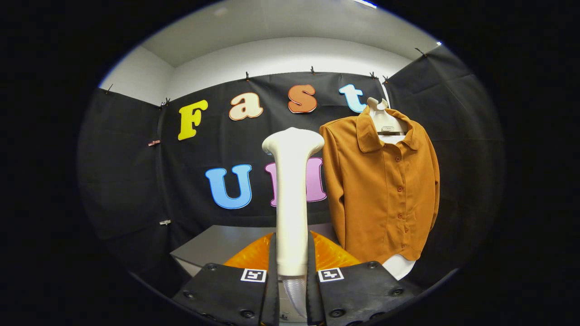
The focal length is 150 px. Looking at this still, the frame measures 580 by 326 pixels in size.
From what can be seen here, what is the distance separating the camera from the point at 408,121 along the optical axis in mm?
345

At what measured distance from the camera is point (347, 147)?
0.378 m

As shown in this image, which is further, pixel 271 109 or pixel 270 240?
pixel 271 109

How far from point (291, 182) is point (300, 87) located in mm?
1012

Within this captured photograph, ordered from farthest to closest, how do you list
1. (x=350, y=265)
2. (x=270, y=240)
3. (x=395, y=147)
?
(x=395, y=147)
(x=270, y=240)
(x=350, y=265)

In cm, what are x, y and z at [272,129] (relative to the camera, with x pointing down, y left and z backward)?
(-28.2, 13.3, -89.2)

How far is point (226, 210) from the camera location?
0.866 m

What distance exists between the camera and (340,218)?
36.0 cm

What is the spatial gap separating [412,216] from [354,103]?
3.063ft

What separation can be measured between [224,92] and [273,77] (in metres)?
0.376

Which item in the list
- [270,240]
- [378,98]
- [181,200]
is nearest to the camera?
[270,240]

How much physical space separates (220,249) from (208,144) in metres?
0.753

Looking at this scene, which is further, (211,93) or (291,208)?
(211,93)

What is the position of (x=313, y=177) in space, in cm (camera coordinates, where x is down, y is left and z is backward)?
(5.7, -12.1, -89.0)

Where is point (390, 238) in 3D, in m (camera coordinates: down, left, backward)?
(0.252, -0.306, -0.341)

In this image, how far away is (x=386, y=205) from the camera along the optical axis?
0.356 m

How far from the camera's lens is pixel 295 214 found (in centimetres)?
12.8

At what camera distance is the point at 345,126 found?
39.2cm

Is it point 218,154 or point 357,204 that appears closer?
point 357,204

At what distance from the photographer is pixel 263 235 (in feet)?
1.578

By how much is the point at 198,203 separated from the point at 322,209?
0.836 metres

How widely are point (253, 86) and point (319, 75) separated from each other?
19.97 inches

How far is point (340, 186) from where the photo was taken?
37.2 centimetres
